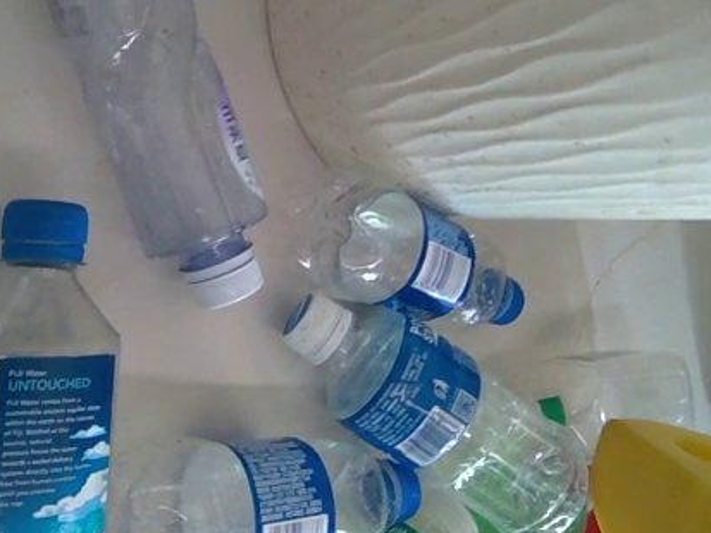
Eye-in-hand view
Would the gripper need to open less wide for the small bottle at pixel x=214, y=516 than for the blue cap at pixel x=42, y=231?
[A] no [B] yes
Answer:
A
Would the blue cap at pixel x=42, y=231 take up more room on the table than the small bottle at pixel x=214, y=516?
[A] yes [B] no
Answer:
B
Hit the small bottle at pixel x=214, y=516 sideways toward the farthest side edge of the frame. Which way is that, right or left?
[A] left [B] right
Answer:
B
